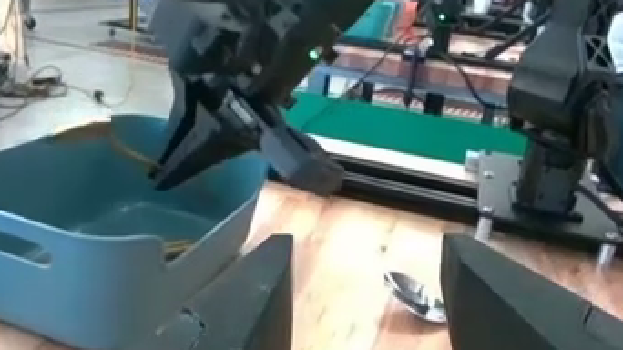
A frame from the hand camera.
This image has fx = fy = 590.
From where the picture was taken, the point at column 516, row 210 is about 55.1 cm away.
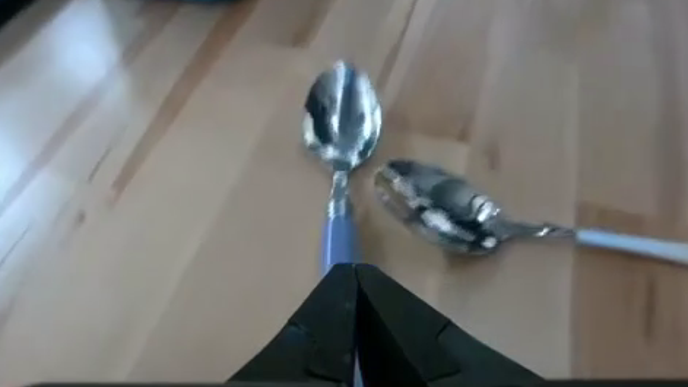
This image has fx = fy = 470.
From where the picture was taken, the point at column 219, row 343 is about 15.7 cm away.
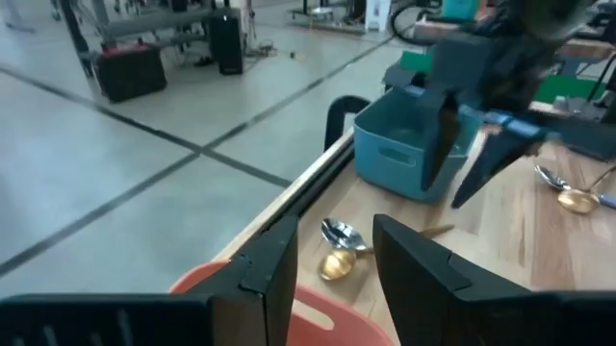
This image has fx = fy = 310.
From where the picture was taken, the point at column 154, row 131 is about 235.0 cm away.
